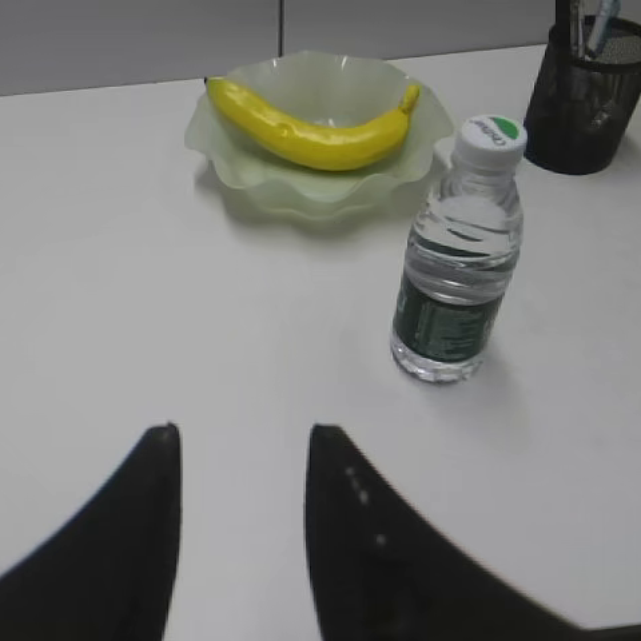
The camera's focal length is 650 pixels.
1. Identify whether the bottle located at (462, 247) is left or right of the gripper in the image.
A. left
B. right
B. right
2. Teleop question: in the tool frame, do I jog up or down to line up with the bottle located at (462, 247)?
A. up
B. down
B. down
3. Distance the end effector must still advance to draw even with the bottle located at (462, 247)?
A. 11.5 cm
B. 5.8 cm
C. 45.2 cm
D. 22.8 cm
D. 22.8 cm
